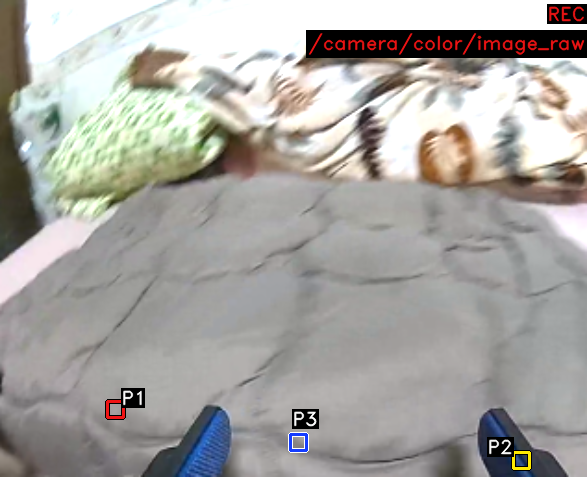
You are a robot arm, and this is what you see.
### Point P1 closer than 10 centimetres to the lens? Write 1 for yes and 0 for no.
0

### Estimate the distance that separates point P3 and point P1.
roughly 8.7 centimetres

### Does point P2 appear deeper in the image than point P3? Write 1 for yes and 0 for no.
0

